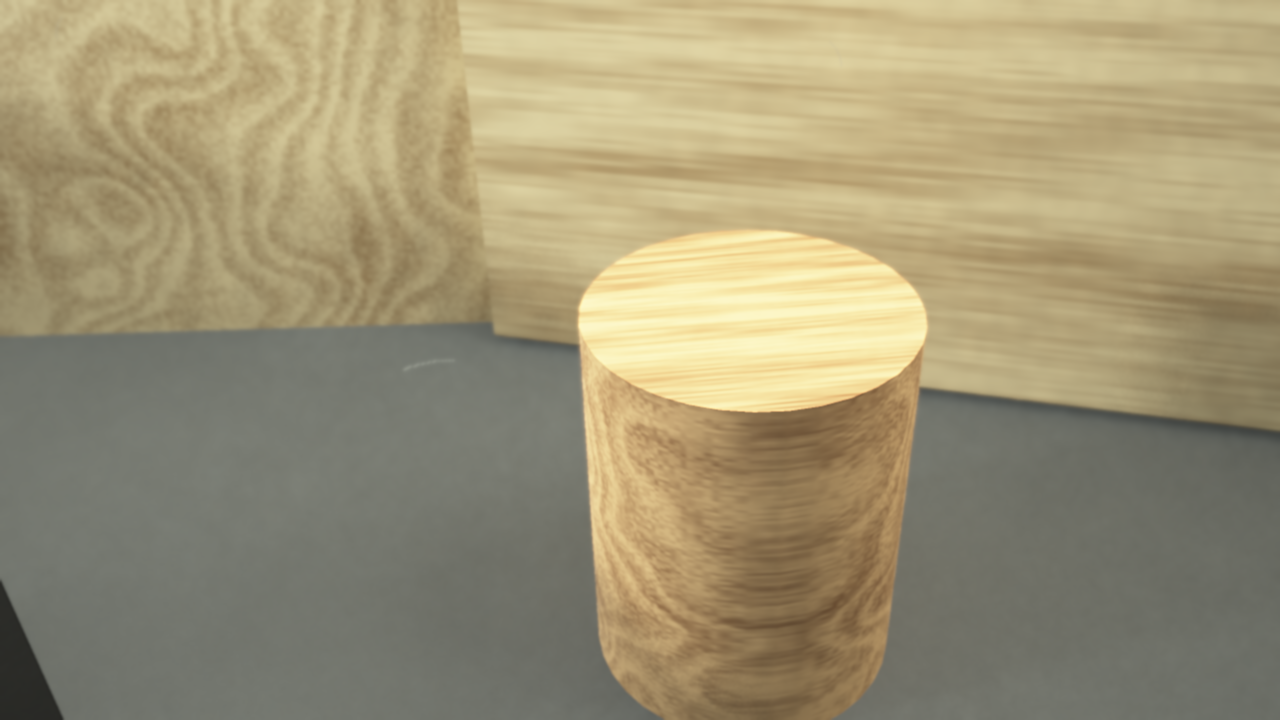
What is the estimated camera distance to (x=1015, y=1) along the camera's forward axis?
0.752 ft

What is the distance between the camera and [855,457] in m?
0.173

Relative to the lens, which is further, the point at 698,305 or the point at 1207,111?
the point at 1207,111

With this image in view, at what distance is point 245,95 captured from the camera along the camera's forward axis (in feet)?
0.926

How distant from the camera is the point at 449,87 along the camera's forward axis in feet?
0.924

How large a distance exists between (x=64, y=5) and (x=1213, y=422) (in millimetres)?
281

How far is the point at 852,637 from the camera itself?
196 millimetres

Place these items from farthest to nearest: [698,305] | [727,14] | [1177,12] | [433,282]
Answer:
[433,282] > [727,14] > [1177,12] > [698,305]

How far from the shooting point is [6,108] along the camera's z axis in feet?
0.929

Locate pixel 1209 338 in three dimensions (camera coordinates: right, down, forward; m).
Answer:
(0.125, -0.005, 0.257)

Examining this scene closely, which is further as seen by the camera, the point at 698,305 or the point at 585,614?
the point at 585,614

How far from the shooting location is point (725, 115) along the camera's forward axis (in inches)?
10.15

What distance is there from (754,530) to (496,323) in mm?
145

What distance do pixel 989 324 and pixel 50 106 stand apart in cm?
22.9

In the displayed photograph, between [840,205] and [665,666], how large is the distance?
0.378 feet

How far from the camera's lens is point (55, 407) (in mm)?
290

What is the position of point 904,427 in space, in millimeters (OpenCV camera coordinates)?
(41, 10, 180)
